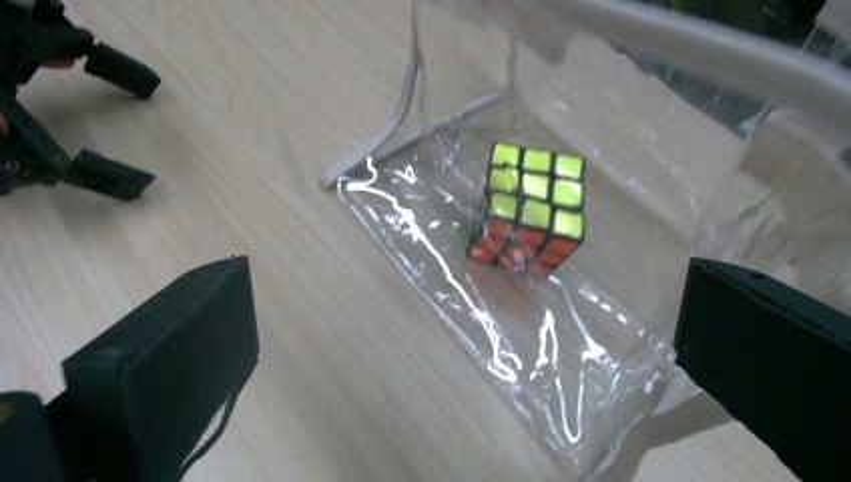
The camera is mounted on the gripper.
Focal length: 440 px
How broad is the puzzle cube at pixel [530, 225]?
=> 5.5 cm
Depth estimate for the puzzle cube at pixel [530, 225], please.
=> 23.9 cm
